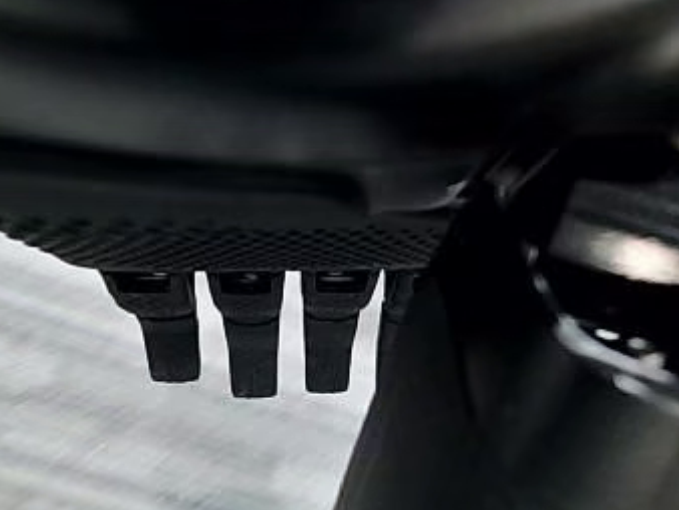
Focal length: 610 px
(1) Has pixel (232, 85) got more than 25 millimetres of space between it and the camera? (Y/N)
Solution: Y
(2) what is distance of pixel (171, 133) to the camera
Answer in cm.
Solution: roughly 6.3 centimetres
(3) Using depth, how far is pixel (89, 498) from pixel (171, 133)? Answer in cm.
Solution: roughly 61.6 centimetres
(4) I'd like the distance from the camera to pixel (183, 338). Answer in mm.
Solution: roughly 151 millimetres
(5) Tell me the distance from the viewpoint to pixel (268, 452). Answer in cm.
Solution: roughly 61.9 centimetres
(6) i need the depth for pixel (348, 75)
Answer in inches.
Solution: roughly 2.3 inches
